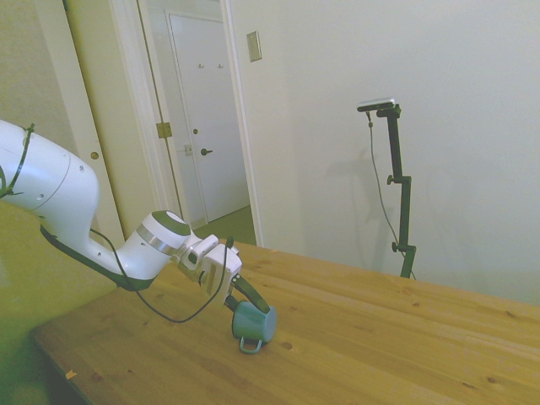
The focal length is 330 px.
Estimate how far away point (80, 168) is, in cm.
51.3
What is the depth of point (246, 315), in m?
0.759
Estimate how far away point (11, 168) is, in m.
0.432
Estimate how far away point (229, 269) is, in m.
0.677
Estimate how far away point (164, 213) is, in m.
0.698
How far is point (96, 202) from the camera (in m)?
0.545
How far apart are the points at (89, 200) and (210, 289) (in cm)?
35.6
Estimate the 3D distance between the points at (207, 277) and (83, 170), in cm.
35.8
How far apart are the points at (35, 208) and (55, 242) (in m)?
0.082
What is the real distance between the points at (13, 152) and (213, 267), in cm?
41.0
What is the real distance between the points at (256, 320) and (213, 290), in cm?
11.8
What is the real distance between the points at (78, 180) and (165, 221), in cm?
20.6
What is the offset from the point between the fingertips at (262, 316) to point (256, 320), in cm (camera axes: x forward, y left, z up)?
3.3, 1.6, -1.9
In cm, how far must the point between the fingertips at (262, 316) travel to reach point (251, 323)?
4.4
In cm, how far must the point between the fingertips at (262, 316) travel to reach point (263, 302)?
5.0
